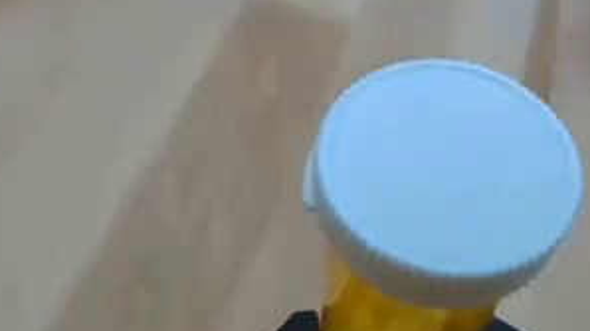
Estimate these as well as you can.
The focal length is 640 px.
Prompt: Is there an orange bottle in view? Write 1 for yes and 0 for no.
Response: 1

